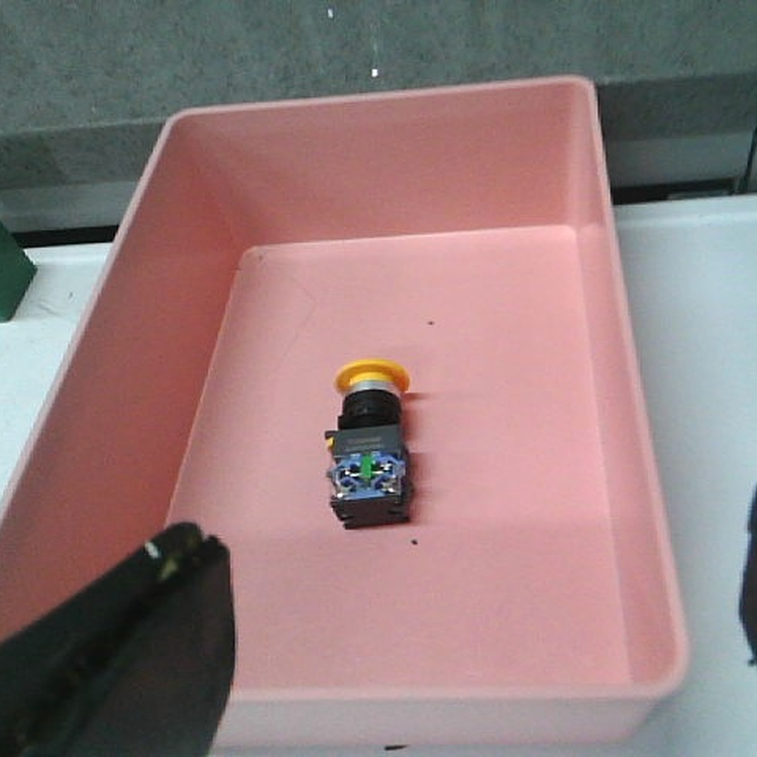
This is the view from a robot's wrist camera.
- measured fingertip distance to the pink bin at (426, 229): 394 mm
